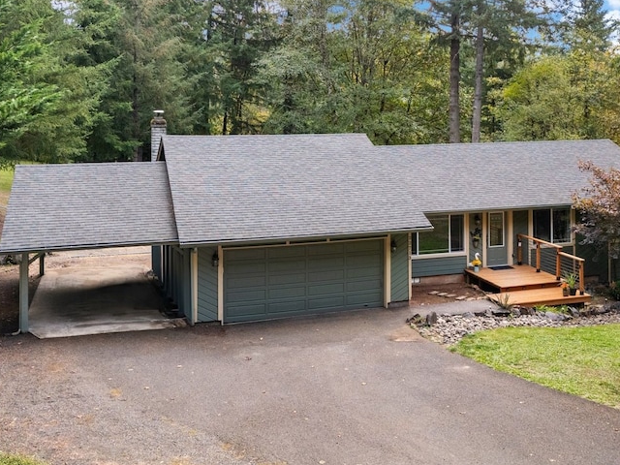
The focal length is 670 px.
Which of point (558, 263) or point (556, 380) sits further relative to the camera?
point (558, 263)

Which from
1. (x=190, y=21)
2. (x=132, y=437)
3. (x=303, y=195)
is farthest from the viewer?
(x=190, y=21)

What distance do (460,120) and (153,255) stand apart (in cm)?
2022

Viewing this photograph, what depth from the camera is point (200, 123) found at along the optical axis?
3615 centimetres

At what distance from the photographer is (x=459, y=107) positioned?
33443mm

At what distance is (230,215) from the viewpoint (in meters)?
15.2

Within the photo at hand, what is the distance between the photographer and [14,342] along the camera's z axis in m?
13.5

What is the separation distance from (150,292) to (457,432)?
1189 centimetres

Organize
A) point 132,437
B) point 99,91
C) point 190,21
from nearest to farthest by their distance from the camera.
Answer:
point 132,437
point 99,91
point 190,21

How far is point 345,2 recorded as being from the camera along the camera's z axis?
30.4m

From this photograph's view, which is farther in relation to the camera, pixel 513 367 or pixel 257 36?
pixel 257 36

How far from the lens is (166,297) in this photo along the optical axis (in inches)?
709

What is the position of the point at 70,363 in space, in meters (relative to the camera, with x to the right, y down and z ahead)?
(-4.17, 2.30, 12.08)

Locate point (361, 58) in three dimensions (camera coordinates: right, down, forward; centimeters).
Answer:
(253, -840, 3214)

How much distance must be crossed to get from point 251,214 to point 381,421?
23.7 feet

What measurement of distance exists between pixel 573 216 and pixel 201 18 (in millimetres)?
24543

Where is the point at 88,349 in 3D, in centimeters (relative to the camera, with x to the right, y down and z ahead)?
(-417, 222, 1306)

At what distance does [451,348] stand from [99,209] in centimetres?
839

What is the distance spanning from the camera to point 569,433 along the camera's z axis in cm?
855

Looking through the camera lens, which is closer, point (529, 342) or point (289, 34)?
point (529, 342)

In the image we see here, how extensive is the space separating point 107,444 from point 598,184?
14.3 m

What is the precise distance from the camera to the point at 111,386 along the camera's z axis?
10.9 meters

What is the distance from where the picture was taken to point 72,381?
36.3ft
